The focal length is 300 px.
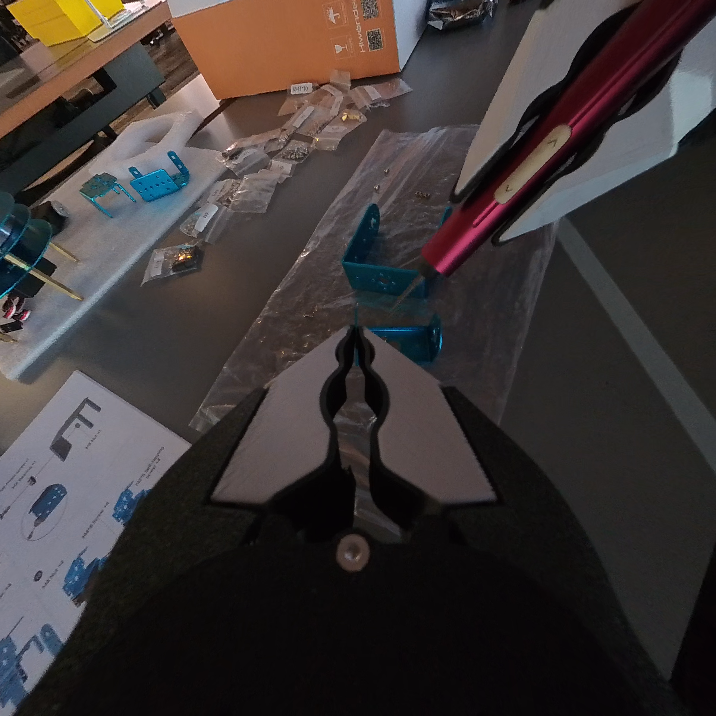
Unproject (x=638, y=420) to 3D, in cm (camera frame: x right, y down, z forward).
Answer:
(12.9, 2.9, 13.8)

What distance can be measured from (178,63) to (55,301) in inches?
168.96

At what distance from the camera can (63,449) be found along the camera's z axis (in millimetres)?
215

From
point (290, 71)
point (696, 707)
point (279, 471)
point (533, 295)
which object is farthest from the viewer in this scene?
point (290, 71)

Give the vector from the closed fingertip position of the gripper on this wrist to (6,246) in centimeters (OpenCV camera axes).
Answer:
(-27.4, -7.2, 8.1)

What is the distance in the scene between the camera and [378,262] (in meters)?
0.221

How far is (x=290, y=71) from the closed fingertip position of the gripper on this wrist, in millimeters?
417

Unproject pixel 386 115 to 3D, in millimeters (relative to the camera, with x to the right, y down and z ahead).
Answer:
(30, -249, 308)

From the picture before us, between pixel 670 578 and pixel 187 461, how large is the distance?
0.570 feet

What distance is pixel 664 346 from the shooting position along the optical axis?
0.149 meters

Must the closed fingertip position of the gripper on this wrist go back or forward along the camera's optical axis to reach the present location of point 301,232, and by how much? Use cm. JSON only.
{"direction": "forward", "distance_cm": 10.6}

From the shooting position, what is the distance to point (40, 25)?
3.100 ft

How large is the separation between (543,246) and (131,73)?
1317 mm

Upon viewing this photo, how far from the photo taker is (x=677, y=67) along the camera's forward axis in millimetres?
104

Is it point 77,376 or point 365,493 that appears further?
point 77,376

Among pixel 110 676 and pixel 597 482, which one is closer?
pixel 110 676

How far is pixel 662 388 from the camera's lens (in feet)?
0.463

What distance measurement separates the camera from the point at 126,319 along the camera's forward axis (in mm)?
265

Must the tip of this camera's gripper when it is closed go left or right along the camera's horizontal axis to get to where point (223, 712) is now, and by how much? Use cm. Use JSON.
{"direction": "left", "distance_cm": 1.6}

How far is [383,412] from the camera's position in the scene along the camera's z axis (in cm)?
9.1

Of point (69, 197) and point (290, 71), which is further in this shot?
point (69, 197)

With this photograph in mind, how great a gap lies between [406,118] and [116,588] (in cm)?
38.1

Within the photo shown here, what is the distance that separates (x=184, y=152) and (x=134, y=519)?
0.468 meters

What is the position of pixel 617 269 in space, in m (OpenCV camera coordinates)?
(0.150, -0.051, 0.173)

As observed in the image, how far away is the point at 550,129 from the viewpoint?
11.2 centimetres

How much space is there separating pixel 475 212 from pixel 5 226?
34.8 centimetres

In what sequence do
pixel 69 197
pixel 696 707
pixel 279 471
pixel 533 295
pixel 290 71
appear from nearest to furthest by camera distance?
pixel 279 471 → pixel 696 707 → pixel 533 295 → pixel 290 71 → pixel 69 197
